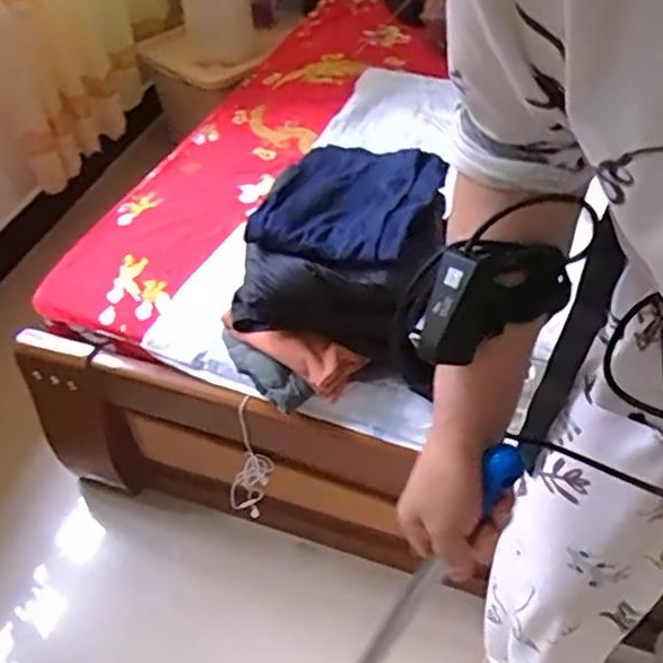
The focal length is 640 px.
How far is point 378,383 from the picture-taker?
37.41 inches

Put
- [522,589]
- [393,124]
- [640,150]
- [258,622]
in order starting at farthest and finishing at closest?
[393,124], [258,622], [522,589], [640,150]

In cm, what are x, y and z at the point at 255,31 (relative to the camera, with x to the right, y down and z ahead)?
(-24.1, -95.7, 203.1)

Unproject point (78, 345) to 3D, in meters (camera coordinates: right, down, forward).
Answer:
(-0.421, 0.022, 1.071)

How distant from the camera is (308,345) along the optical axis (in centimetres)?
91.9

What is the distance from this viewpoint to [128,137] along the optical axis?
2.11 metres

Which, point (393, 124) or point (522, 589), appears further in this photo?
point (393, 124)

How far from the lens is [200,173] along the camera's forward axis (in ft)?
4.50

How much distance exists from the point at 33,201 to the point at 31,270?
0.20 metres

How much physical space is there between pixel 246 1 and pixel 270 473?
1525 mm

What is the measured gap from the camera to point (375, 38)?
1825mm

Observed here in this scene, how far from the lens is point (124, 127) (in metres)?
2.07

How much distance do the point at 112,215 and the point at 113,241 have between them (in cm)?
9.7

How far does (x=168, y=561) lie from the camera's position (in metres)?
1.25

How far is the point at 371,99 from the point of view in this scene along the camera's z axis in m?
1.60

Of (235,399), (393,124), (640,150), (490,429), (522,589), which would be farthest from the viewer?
(393,124)

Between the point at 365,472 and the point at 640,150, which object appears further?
the point at 365,472

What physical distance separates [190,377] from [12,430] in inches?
51.57

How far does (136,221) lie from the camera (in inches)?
48.97

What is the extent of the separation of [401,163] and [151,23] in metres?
1.47

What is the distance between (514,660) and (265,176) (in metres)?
1.01

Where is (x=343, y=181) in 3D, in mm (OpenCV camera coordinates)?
(19, -230, 982)

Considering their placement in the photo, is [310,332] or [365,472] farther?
[365,472]
